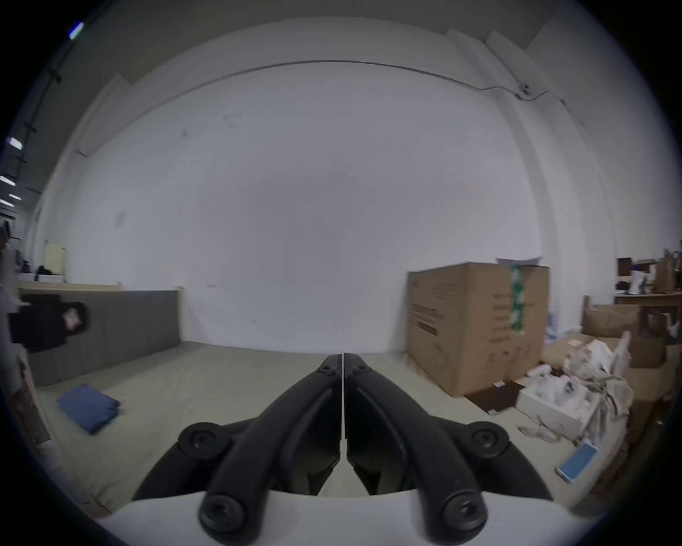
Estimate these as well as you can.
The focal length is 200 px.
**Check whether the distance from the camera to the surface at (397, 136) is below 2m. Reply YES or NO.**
YES

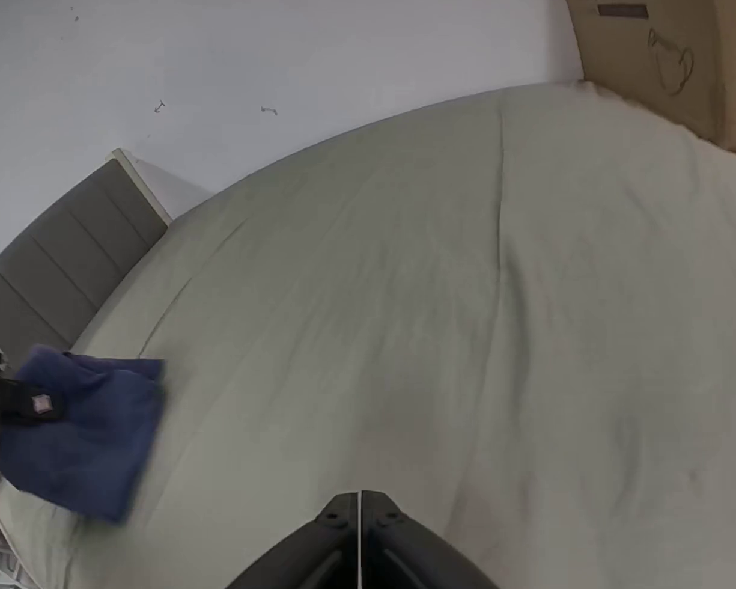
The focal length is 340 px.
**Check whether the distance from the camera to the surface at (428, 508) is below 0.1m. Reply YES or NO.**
NO

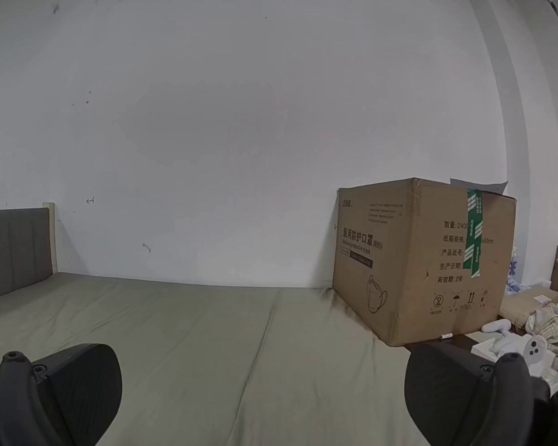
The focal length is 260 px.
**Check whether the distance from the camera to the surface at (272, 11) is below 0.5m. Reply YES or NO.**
NO

